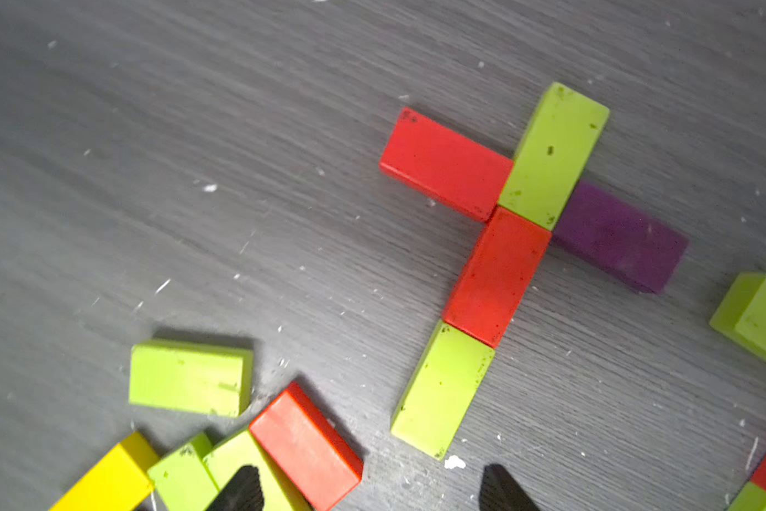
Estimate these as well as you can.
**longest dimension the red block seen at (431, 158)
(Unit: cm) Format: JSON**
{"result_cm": 5.8}

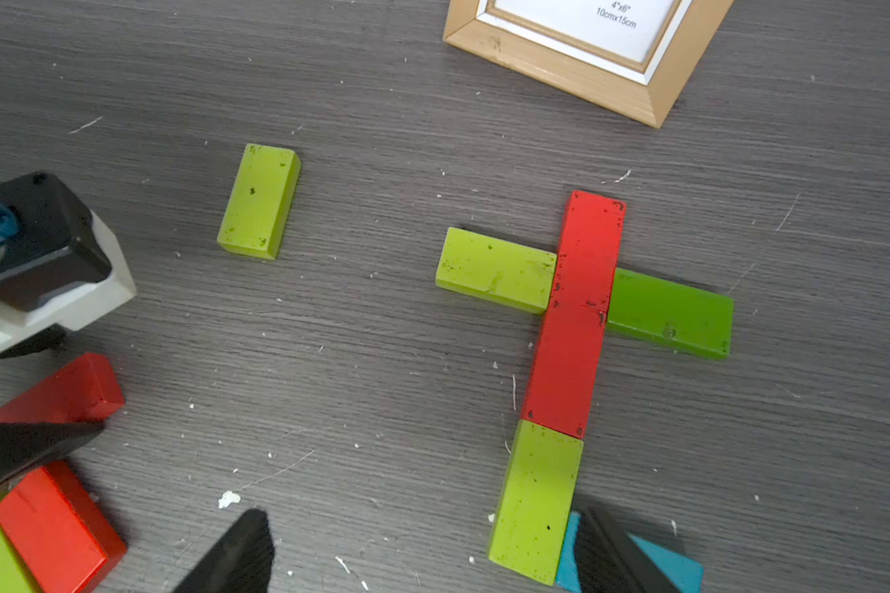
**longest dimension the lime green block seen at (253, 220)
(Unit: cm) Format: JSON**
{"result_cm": 6.1}

